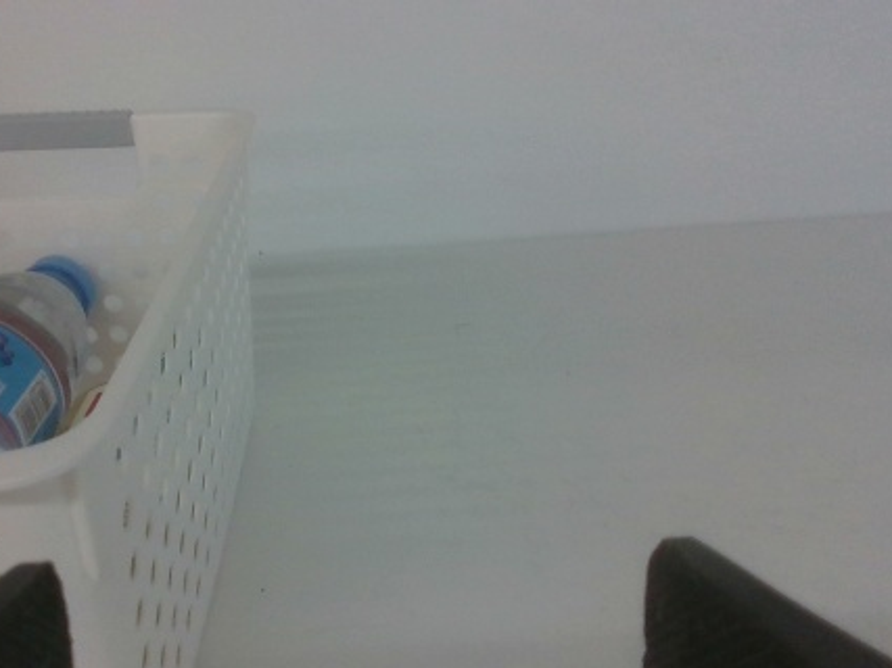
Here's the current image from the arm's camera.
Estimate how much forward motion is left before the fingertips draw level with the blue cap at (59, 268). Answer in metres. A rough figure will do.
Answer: 0.33m from the fingertips.
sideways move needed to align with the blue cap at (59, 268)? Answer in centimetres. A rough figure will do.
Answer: About 13cm to the left, I think.
